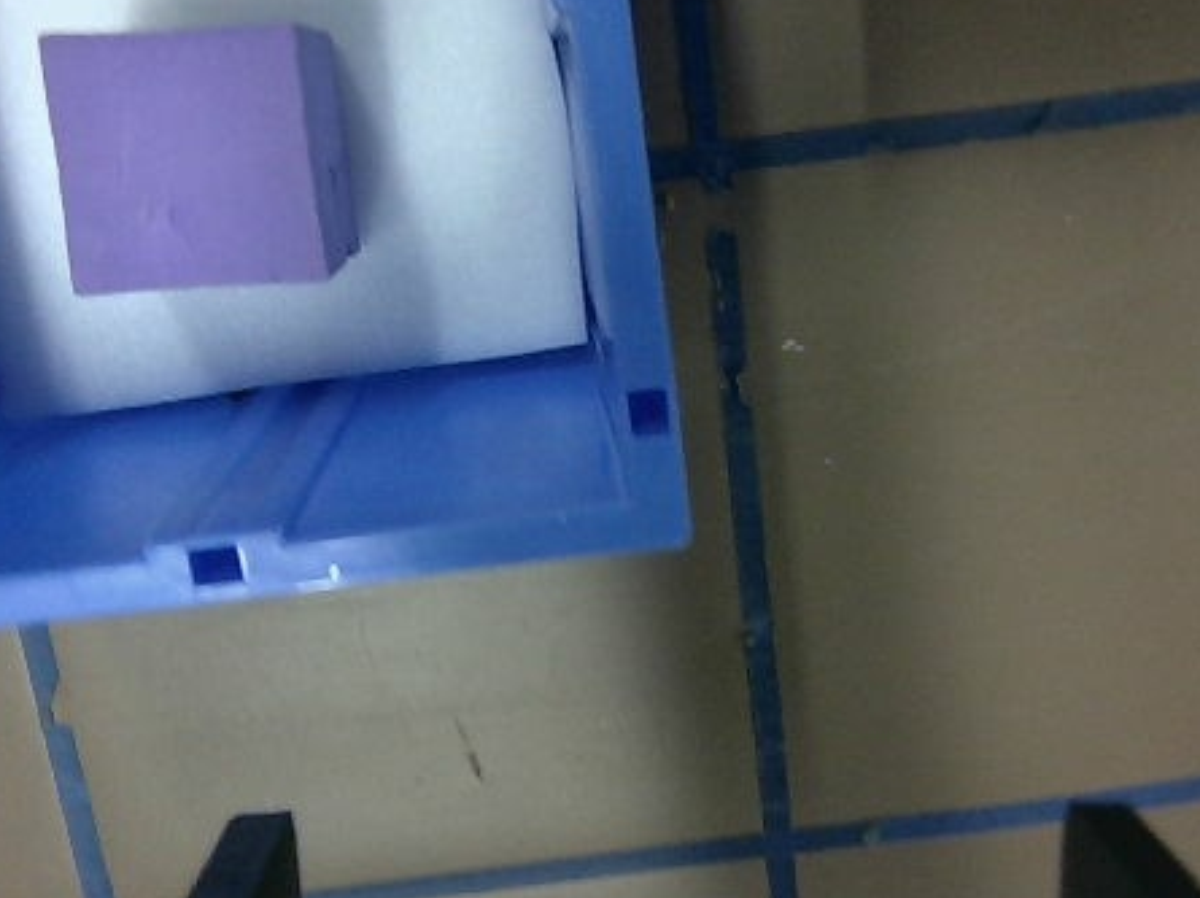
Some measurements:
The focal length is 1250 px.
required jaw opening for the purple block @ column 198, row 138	0.070 metres
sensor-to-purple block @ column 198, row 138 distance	0.289 metres
